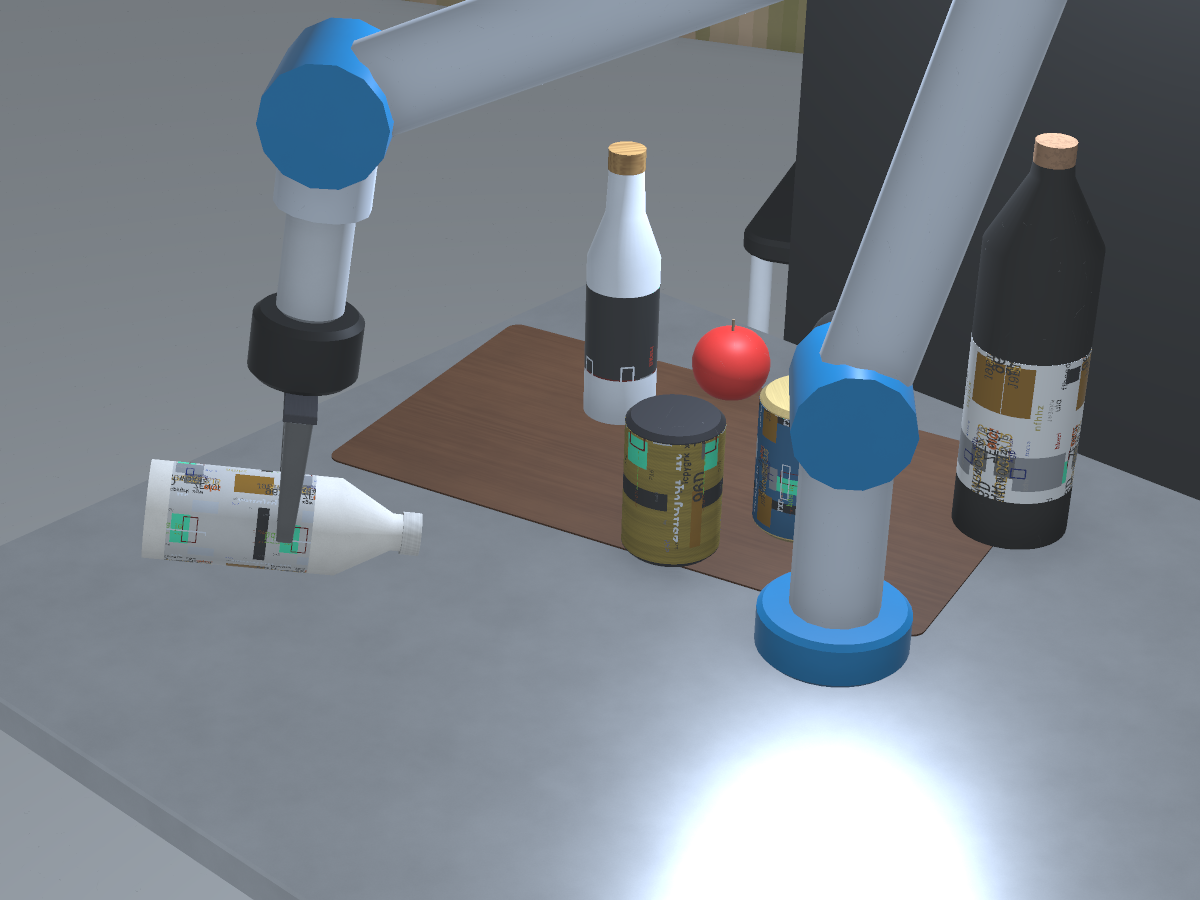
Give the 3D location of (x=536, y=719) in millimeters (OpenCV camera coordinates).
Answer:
(-42, 179, 1537)

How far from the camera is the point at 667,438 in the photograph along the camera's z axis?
5.429ft

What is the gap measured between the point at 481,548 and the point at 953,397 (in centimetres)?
76.4

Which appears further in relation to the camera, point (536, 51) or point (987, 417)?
point (987, 417)

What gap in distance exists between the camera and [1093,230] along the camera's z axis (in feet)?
5.402

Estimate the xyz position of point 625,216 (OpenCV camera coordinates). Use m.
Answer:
(0.020, -0.185, 1.828)

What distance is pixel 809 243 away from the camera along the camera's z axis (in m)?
2.392

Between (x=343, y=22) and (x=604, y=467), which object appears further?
(x=604, y=467)

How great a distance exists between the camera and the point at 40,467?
10.764 ft

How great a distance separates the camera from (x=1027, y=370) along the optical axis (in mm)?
1670

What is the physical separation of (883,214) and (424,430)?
22.02 inches

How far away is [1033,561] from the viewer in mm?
1730

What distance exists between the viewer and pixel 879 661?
5.148ft

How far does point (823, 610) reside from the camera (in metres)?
1.570

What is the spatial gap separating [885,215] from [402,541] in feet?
1.341

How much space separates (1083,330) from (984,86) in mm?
333

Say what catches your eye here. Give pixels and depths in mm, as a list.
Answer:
- bottle (622, 294): 1845 mm

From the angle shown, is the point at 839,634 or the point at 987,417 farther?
the point at 987,417
